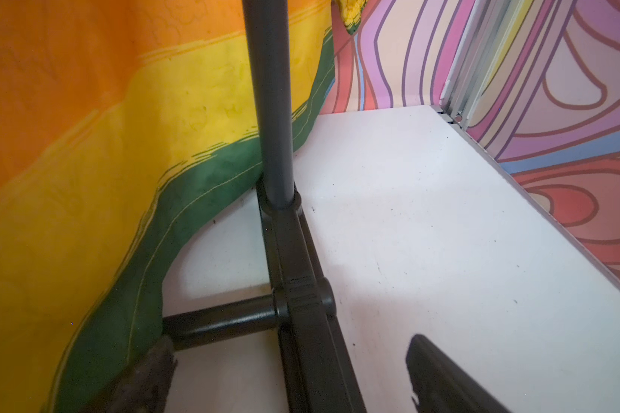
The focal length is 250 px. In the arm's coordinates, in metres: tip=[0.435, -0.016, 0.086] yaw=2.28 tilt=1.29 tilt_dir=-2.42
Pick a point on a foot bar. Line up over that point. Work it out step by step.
Foot bar: pixel (291, 372)
Spot straight below the gripper: (293, 387)
Error right in the picture ≈ -0.001 m
Error up in the picture ≈ 0.006 m
Picture right, in the arm's axes = (cos(yaw), sin(yaw)) = (cos(2.28), sin(2.28)) = (-0.651, 0.759)
Picture up, in the arm's axes = (-sin(yaw), cos(yaw)) = (-0.759, -0.651)
Move = error right × picture right + error up × picture up = -0.001 × (-0.651, 0.759) + 0.006 × (-0.759, -0.651) = (-0.004, -0.005) m
Goal = tip + move = (0.435, -0.016) + (-0.004, -0.005) = (0.431, -0.021) m
Length of the move = √((-0.004)² + (-0.005)²) = 0.006 m
Lined up before the move (within 0.02 m)? 0.006 < 0.02, so yes
